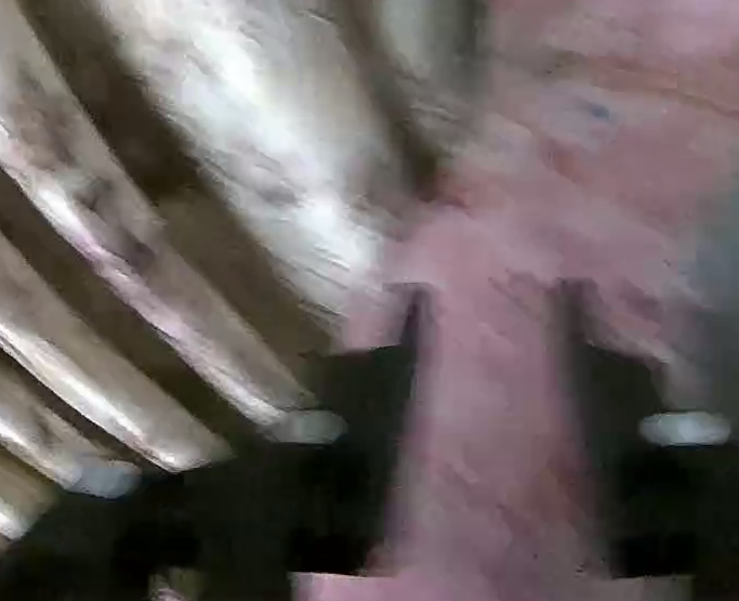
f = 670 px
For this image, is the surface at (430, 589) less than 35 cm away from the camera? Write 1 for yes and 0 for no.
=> 1
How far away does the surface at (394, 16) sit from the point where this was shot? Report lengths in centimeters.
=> Around 51.2 cm.
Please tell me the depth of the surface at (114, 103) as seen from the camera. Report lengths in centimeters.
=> Maybe 38.2 cm.
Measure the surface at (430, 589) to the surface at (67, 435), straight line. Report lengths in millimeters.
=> It's about 289 mm.
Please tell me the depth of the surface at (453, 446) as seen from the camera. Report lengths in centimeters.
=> Estimated at 21.3 cm.
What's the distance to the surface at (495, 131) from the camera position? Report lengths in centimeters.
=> Roughly 28.8 cm.
